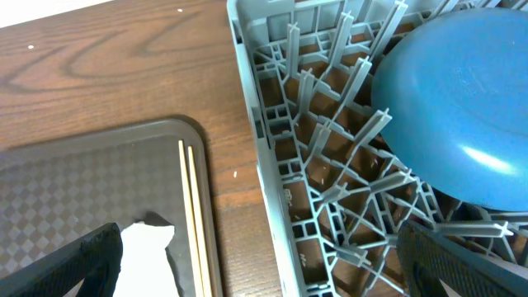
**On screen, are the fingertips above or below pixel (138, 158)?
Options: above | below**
below

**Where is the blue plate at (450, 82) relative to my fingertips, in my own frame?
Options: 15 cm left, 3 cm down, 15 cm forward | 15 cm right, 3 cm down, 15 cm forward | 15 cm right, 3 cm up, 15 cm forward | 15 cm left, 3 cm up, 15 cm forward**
15 cm right, 3 cm up, 15 cm forward

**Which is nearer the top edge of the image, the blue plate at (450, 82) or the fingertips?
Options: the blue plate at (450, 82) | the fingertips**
the blue plate at (450, 82)

